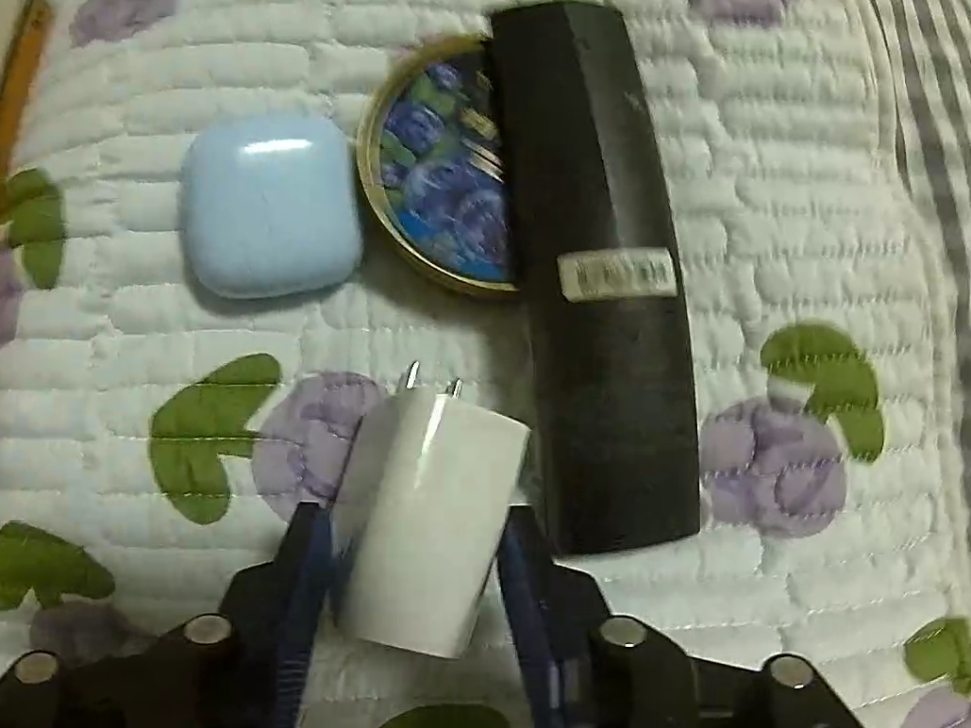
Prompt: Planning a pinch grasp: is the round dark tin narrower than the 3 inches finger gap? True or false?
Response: true

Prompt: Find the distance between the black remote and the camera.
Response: 5.0 inches

